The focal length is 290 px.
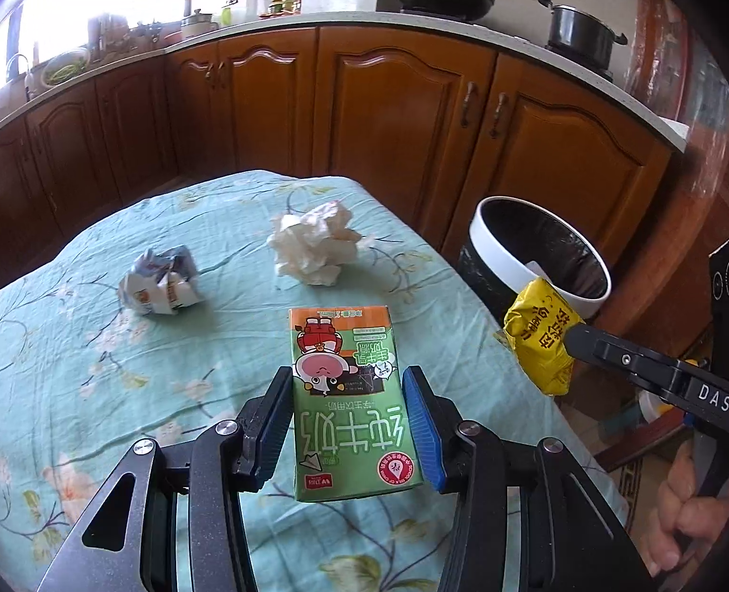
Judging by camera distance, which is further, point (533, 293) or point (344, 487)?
point (533, 293)

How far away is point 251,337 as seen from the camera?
0.651ft

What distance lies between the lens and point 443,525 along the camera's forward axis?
0.125m

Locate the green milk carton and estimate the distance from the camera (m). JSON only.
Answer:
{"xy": [350, 410], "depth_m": 0.106}

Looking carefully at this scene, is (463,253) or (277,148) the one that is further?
(277,148)

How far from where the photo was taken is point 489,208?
35.2 cm

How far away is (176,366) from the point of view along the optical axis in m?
0.172

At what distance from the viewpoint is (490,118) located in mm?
515

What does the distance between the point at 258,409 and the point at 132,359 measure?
0.161m

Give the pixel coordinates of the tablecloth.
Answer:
(77, 367)

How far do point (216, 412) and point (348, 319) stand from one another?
10.8cm

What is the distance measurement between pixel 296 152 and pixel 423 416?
3.040ft

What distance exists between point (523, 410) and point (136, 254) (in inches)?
15.23

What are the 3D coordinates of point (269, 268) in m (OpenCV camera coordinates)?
(-0.084, -0.025, 0.249)

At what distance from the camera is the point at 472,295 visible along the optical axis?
25.7 centimetres

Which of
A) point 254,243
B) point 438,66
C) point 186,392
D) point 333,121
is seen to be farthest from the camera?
point 333,121

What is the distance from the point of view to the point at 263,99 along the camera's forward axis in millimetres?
750

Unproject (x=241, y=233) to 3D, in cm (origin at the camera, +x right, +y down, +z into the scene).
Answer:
(-12.6, -6.5, 27.8)

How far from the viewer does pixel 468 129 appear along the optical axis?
557mm
